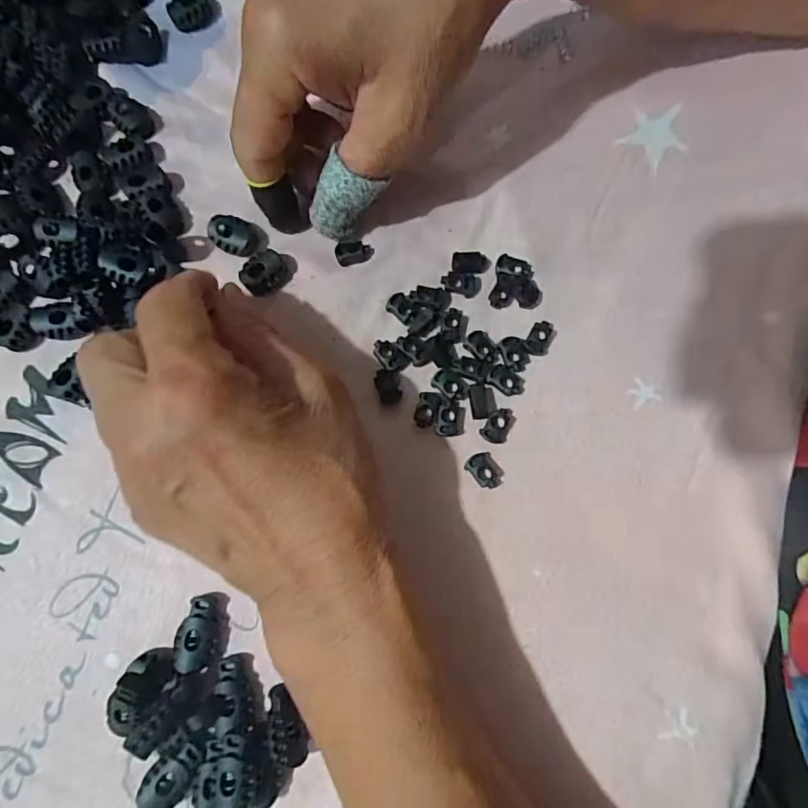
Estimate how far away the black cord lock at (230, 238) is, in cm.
24.3
